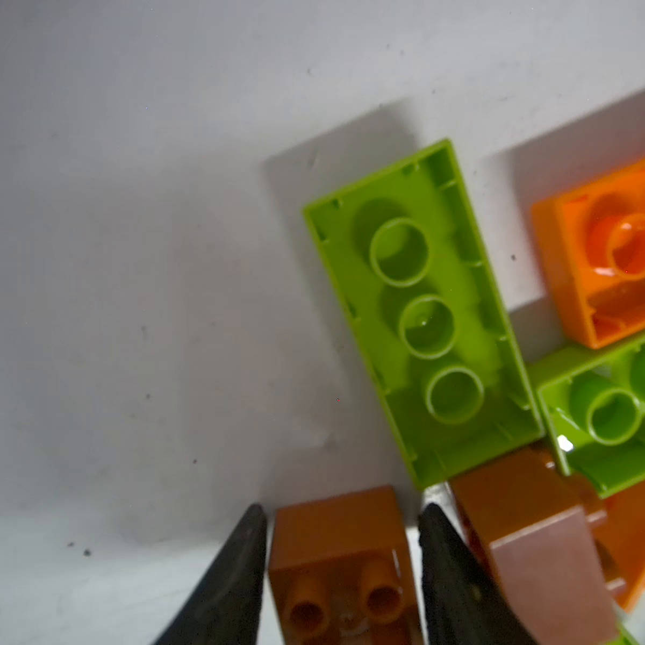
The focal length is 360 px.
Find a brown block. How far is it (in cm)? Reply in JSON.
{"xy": [342, 583], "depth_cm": 8.1}
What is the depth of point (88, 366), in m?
0.09
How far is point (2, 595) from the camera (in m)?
0.10
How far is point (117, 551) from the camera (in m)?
0.10
